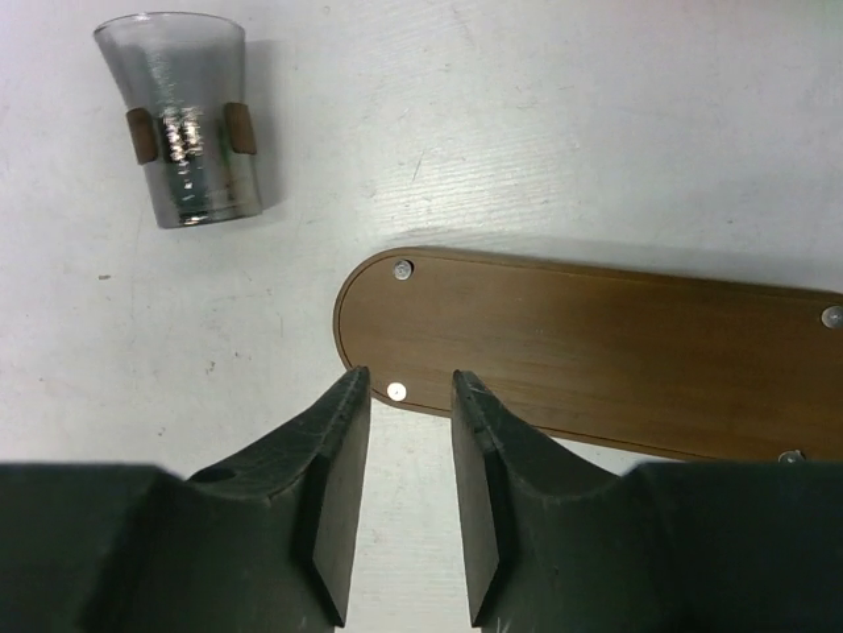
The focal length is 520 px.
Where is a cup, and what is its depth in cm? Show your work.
Pixel: (177, 65)
Endpoints: (128, 124), (248, 109)
Size in the image = √((248 − 128)² + (124 − 109)²) = 121 px
Physical size ≈ 6.8 cm
Distance from the camera = focal length × physical size / size in the image = 520 × 6.8 / 121 = 29.2 cm
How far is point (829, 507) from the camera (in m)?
0.032
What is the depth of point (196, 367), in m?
0.396
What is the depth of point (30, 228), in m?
0.416
